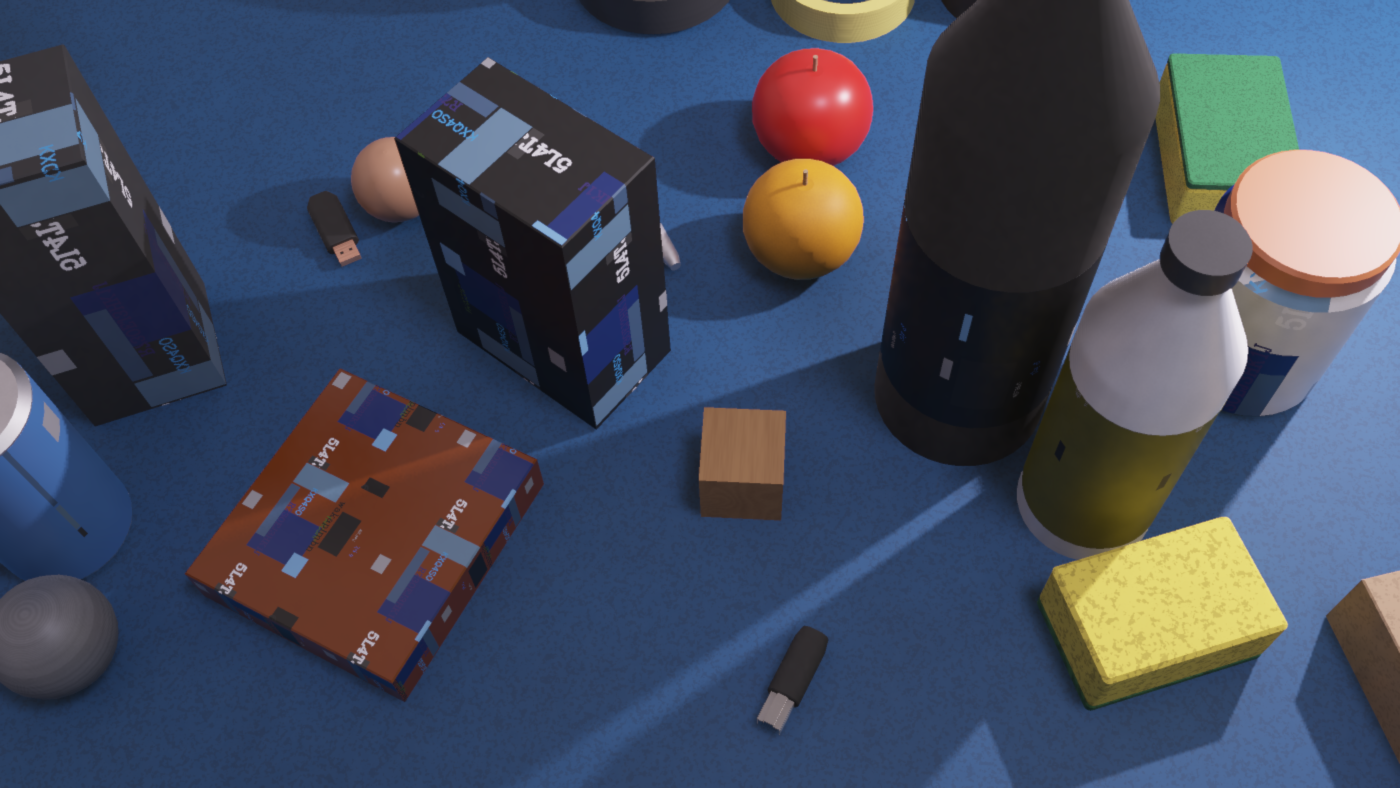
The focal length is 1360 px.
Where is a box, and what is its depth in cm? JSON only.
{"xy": [369, 532], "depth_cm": 65.3}
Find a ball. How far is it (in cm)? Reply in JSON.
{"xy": [383, 182], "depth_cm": 74.6}
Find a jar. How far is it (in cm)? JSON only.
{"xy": [1305, 269], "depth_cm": 60.5}
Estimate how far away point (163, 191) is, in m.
0.801
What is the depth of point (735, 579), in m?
0.667
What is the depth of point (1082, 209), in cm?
51.9
